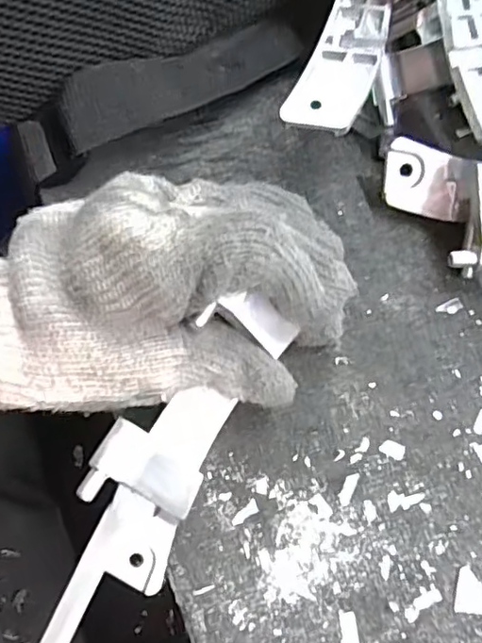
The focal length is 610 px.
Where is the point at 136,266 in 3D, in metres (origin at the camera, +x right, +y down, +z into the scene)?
(-0.034, -0.017, 0.205)

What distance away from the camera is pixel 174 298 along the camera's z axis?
21.2 centimetres

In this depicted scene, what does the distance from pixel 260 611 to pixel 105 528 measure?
7.3cm

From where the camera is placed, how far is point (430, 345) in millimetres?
277

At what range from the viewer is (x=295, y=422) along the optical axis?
0.264 m

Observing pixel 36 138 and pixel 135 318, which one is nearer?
pixel 135 318

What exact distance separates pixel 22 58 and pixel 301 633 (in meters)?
0.275

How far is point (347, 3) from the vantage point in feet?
0.957

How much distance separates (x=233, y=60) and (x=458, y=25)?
113 millimetres

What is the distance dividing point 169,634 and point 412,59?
1.258 ft

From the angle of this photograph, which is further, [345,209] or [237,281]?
[345,209]

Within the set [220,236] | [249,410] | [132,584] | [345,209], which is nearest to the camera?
[220,236]

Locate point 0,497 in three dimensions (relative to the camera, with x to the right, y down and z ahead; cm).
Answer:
(-15.2, 11.2, 37.2)

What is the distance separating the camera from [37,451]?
1.277ft

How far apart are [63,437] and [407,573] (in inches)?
9.56

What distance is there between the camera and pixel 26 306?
0.209 m

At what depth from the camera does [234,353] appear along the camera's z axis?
0.766 feet

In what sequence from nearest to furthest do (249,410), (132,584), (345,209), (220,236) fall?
(220,236) < (132,584) < (249,410) < (345,209)

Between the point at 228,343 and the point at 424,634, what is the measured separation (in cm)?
14.3

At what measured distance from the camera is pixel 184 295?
0.699 feet

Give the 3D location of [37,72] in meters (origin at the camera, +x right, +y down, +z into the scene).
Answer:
(-0.093, -0.110, 0.299)

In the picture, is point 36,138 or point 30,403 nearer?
point 30,403

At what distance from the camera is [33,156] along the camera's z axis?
336 mm
